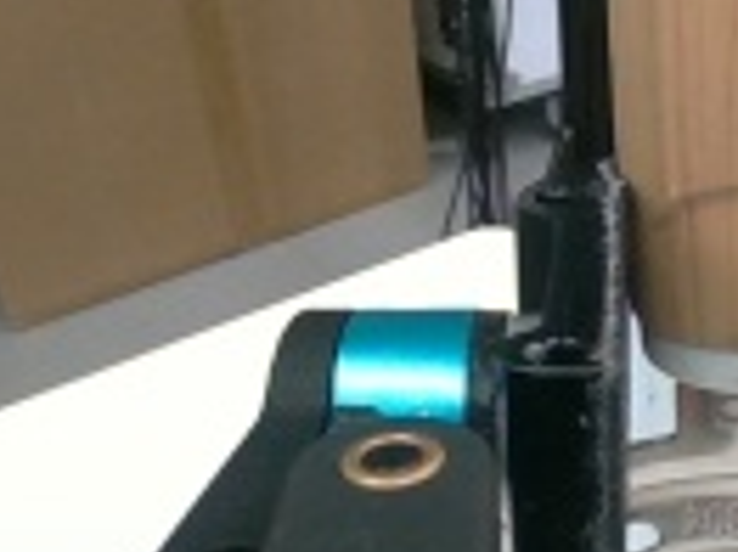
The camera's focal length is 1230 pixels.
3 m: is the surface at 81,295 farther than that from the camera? no
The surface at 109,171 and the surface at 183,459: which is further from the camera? the surface at 109,171
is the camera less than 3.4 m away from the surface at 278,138 yes
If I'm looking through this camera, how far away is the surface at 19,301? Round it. 2.0 m
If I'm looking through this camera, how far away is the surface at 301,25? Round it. 2.1 m
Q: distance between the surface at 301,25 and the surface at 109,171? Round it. 0.4 m
